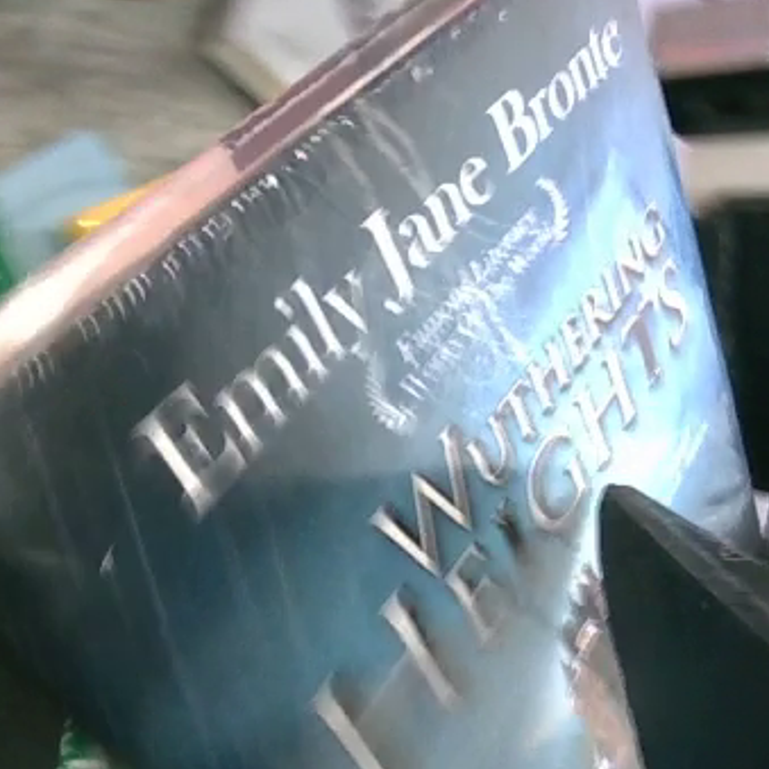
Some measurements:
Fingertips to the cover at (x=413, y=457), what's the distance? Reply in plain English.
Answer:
The distance separating the cover at (x=413, y=457) from the fingertips is 2.5 centimetres.
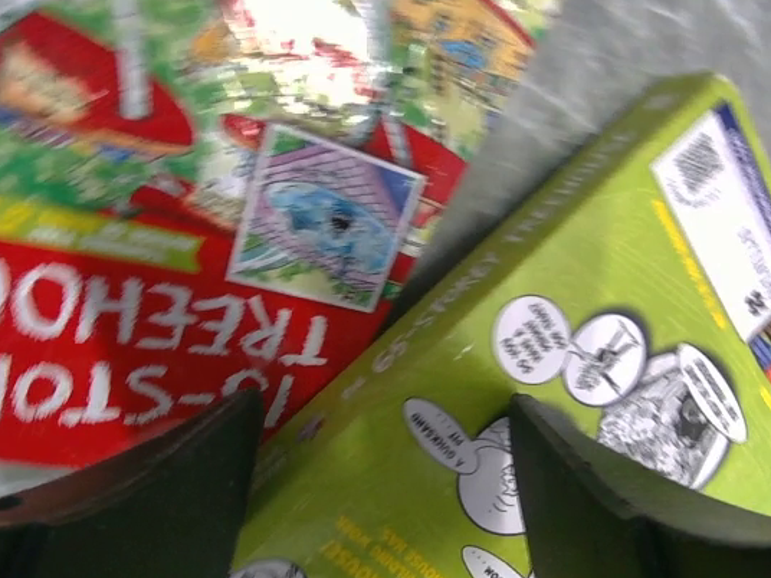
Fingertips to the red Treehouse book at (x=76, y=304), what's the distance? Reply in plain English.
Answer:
The distance separating the red Treehouse book at (x=76, y=304) from the fingertips is 7.5 centimetres.
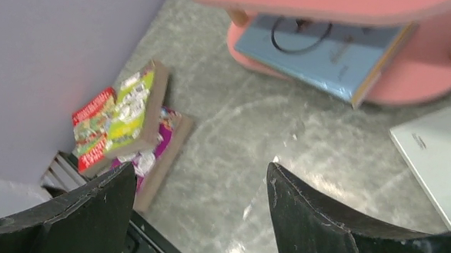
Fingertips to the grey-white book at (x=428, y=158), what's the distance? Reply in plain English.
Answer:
The distance separating the grey-white book at (x=428, y=158) from the fingertips is 32.8 centimetres.
